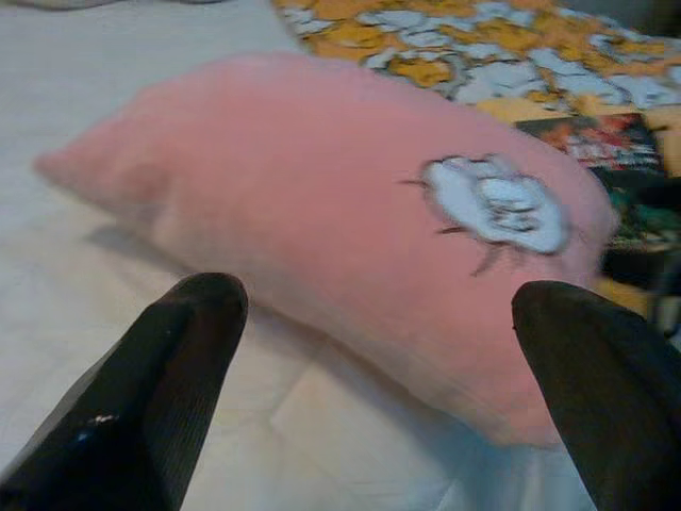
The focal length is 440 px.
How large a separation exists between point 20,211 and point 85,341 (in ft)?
0.607

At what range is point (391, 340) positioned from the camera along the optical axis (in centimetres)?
22.6

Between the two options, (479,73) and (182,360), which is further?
(479,73)

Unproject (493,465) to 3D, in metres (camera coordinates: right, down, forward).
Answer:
(0.101, 0.145, 0.296)

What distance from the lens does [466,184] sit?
240 millimetres

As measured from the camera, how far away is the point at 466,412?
0.212 meters

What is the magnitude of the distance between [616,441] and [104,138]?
1.094ft

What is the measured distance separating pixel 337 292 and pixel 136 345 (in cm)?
17.1

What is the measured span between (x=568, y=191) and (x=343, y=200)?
0.138 m

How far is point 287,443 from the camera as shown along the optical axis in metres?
0.275

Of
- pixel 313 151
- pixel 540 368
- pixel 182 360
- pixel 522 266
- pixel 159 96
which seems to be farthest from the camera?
pixel 159 96

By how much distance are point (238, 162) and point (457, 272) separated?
15.7 cm

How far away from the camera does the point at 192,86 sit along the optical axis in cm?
31.5

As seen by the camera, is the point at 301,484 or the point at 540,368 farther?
the point at 301,484

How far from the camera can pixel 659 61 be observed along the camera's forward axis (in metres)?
0.831

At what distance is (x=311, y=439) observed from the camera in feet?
0.915

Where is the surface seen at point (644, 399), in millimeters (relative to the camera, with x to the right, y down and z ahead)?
(42, 20, 61)

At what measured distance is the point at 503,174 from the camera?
0.252m

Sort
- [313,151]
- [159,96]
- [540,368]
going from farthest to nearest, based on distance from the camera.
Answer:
[159,96]
[313,151]
[540,368]

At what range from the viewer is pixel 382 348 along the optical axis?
232 millimetres

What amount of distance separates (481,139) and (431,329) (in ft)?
0.436

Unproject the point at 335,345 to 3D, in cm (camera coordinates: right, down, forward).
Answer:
(-0.9, 6.7, 32.3)

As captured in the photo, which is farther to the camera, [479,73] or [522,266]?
[479,73]
